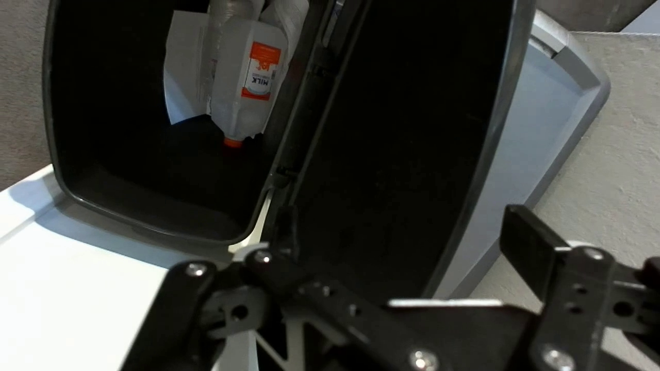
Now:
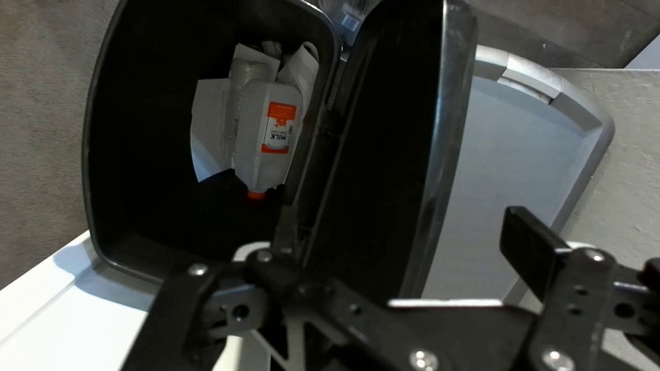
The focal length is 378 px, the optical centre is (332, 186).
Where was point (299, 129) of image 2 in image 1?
[282, 75]
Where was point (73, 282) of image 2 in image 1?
[32, 218]
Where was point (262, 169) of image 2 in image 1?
[241, 115]
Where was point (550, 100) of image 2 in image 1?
[554, 54]
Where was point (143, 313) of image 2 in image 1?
[112, 254]
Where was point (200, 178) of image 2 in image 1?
[173, 121]
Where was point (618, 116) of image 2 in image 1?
[612, 80]
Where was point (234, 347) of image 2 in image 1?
hidden
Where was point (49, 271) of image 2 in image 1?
[6, 205]
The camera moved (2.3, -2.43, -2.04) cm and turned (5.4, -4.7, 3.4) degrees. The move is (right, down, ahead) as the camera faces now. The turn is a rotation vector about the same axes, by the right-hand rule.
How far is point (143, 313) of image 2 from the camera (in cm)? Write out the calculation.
Same point in image 1: (112, 254)
Lens distortion: small
Without the rotation = (112, 254) rotated by (-5.4, 4.7, -3.4) degrees = (153, 300)
Parallax in y = 300 - 313 = -13 px
Pixels from centre = 300 - 186 = 114 px
Depth = (focal length * move down - pixels from centre * move ahead) / parallax = (378 * (-2.43) - 114 * (-2.04)) / (-13) = (-918.54 - (-232.56)) / (-13) = -685.98 / (-13) = 52.8 cm
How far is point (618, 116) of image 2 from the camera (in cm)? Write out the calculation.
Same point in image 1: (612, 80)
Lens distortion: small
Without the rotation = (612, 80) rotated by (-5.4, 4.7, -3.4) degrees = (649, 94)
Parallax in x = 649 - 618 = 31 px
Pixels from centre = 649 - 332 = 317 px
Depth = (focal length * move right - pixels from centre * move ahead) / parallax = (378 * 2.3 - 317 * (-2.04)) / 31 = (869.4 - (-646.68)) / 31 = 1516.08 / 31 = 48.9 cm
